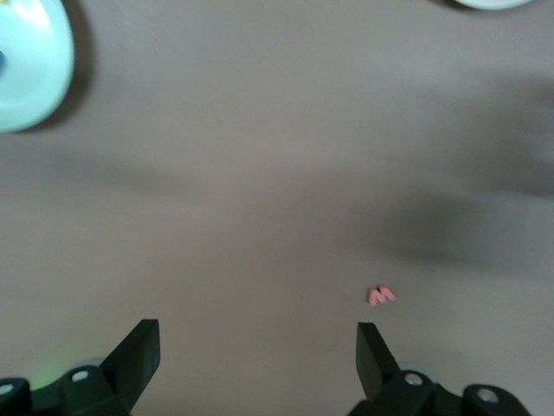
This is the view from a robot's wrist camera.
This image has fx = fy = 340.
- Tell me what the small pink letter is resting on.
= The small pink letter is resting on a plain grey surface.
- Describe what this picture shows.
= Two black gripper fingers reach in from the bottom over a grey surface with a small pink letter on it, a pale mint-green dish at the top left and the edge of a whitish object at the top right.
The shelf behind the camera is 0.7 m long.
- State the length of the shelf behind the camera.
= 0.7 m
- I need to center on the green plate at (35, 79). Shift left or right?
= left
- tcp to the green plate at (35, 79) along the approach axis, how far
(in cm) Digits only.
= 22.4
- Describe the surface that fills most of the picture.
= It is a smooth, plain greyish surface with soft shadows and reflections across it.
